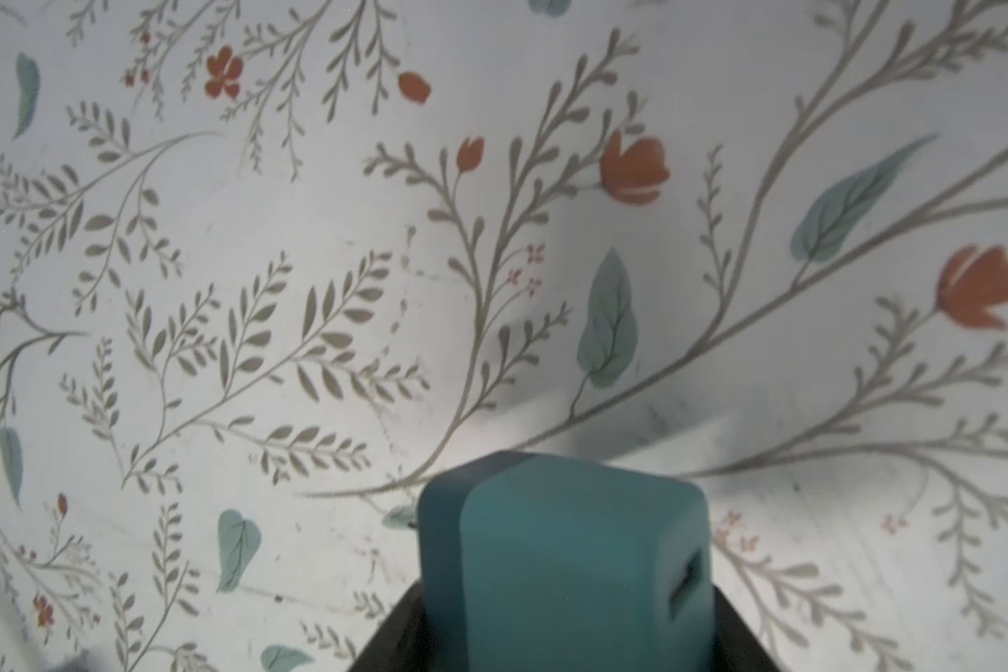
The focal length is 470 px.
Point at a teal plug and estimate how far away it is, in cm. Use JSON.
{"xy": [542, 658], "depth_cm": 7.0}
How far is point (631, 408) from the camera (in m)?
0.116
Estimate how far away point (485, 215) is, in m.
0.121
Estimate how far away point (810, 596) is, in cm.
10.9
